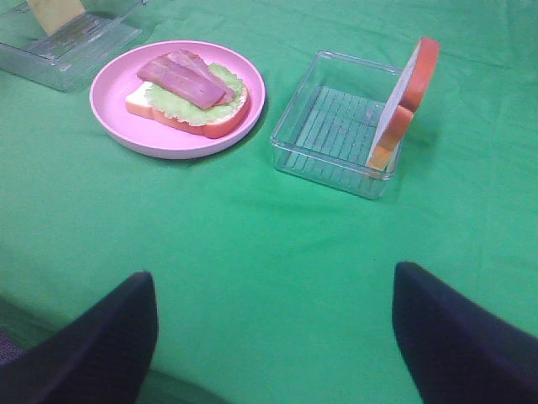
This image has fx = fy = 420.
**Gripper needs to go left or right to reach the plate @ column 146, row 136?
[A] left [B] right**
A

